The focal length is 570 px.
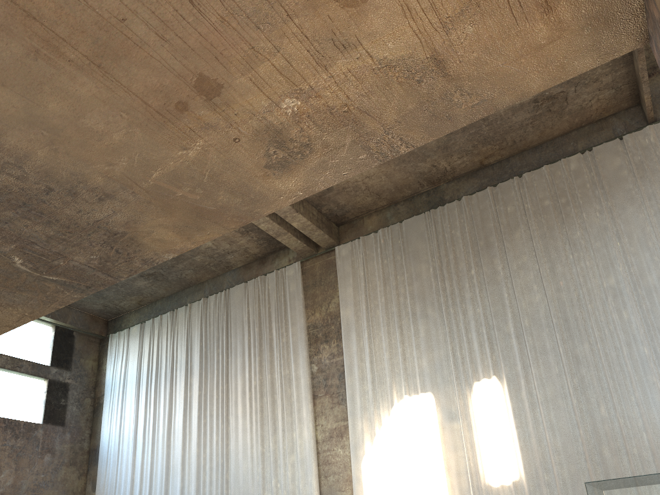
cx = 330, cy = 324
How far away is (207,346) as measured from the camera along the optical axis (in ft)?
52.2

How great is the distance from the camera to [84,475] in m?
17.2

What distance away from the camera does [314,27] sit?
9.79ft

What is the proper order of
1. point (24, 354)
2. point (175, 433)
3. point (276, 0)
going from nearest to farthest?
point (276, 0)
point (175, 433)
point (24, 354)

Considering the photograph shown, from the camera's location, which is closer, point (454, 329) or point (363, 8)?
point (363, 8)

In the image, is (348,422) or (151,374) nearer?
(348,422)

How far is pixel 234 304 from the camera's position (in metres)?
15.8

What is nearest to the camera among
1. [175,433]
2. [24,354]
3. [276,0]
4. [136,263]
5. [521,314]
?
[276,0]

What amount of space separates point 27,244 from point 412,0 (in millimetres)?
3571

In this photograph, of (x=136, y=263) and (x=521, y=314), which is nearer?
(x=136, y=263)

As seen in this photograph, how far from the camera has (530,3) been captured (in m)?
2.94

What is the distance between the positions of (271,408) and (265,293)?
10.5 ft

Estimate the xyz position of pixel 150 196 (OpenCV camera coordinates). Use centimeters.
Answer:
(-133, -95, 421)

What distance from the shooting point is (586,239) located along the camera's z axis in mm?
11024

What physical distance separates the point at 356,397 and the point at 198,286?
271 inches

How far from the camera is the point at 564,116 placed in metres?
11.6

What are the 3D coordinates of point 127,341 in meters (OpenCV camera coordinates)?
(-6.40, 0.56, 17.95)

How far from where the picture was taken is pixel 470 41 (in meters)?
3.13

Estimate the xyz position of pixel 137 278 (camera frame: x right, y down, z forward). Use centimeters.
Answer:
(-564, -133, 1661)

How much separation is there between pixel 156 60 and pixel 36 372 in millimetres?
15978

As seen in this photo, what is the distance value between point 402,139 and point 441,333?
338 inches

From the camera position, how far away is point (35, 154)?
3714mm

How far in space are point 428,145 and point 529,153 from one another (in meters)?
2.29
